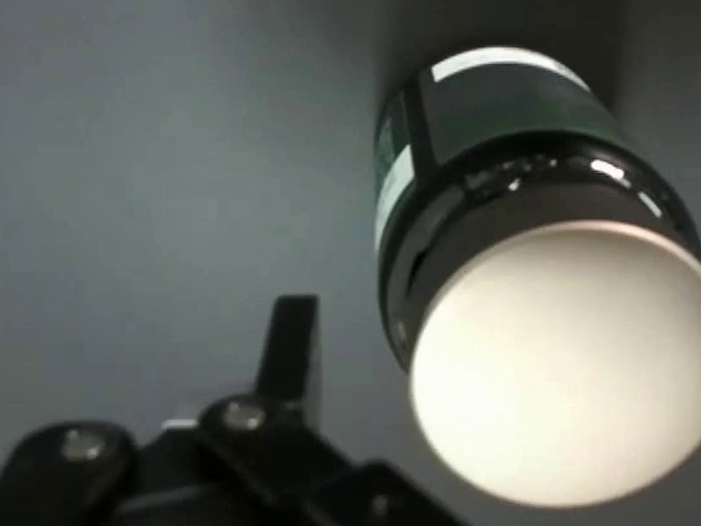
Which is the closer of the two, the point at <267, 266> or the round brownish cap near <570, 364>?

the round brownish cap near <570, 364>

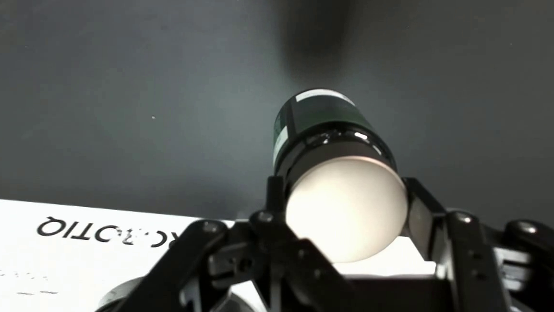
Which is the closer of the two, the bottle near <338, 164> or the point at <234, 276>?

the point at <234, 276>

